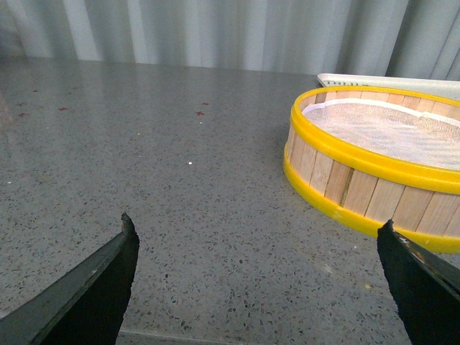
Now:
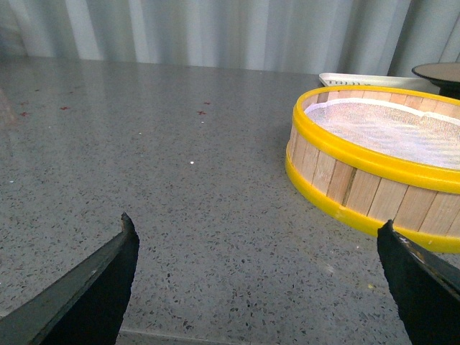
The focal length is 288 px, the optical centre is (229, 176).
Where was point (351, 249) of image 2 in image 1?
[349, 249]
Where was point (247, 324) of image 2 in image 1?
[245, 324]
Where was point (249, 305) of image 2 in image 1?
[247, 306]
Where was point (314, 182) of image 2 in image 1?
[312, 182]
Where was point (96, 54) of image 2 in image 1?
[95, 54]
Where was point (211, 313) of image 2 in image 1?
[209, 313]
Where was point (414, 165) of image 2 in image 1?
[411, 165]
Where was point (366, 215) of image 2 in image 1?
[363, 216]
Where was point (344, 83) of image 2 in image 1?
[342, 83]
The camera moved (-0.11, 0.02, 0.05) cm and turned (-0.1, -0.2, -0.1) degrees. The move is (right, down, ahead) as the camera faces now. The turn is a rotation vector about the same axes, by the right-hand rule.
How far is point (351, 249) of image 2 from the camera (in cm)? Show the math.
In image 1: (349, 249)
Lens distortion: small
Without the rotation = (349, 249) rotated by (0.1, 0.2, 0.1) degrees = (350, 249)
Parallax in x = 350 - 351 = -1 px, too small to triangulate
Estimated depth ≈ 21.7 cm
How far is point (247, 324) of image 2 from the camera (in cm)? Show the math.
In image 1: (245, 324)
Lens distortion: small
Without the rotation = (245, 324) rotated by (0.1, 0.2, 0.1) degrees = (246, 323)
Parallax in x = 246 - 247 = -1 px, too small to triangulate
Estimated depth ≈ 16.4 cm
